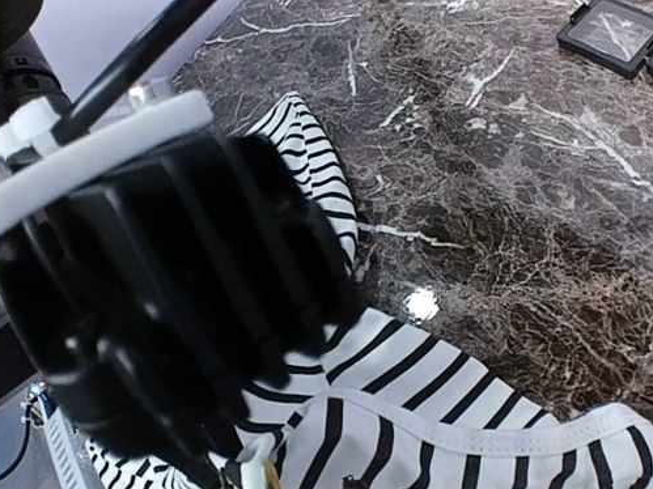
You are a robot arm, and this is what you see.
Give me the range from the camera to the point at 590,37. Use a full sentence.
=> The camera is separated from the point at 590,37 by 0.275 metres.
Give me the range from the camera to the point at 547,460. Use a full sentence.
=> The camera is separated from the point at 547,460 by 0.165 metres.
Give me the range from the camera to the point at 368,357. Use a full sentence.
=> The camera is separated from the point at 368,357 by 0.246 metres.
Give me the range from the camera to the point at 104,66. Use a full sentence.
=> The camera is separated from the point at 104,66 by 0.577 metres.
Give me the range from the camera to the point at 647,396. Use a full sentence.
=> The camera is separated from the point at 647,396 by 0.176 metres.
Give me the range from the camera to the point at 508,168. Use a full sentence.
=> The camera is separated from the point at 508,168 by 0.276 metres.
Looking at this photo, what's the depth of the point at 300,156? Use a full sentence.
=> The distance from the camera to the point at 300,156 comes out to 0.355 metres.
